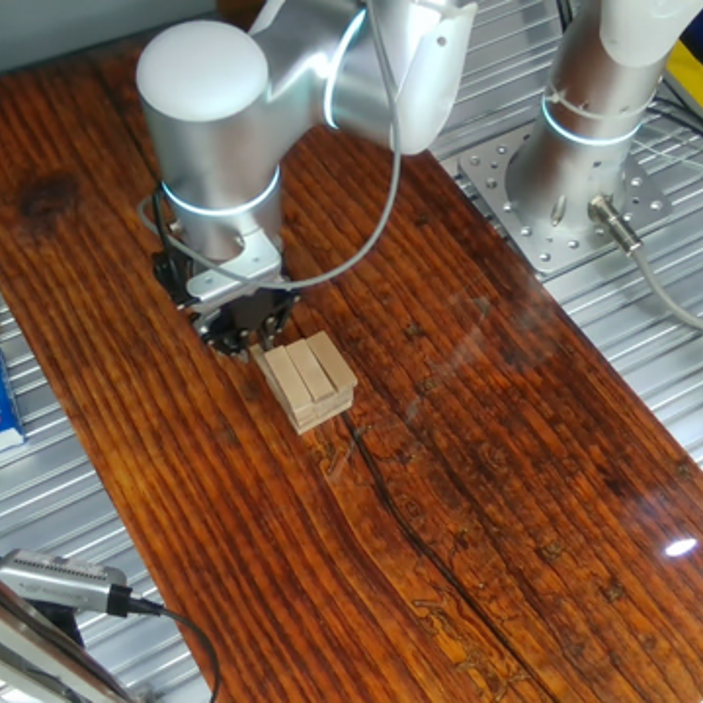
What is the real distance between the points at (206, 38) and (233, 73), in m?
0.030
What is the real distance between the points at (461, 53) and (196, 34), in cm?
21.5
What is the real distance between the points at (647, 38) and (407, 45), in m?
0.368
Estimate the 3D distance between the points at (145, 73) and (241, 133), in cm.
8.3
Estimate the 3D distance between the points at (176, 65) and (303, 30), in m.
0.125
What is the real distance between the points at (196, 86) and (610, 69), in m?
0.536
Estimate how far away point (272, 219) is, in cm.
79.6
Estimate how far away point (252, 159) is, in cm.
70.9
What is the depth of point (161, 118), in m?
0.662
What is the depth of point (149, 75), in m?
0.630
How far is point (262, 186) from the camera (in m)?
0.745
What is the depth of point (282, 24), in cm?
69.6
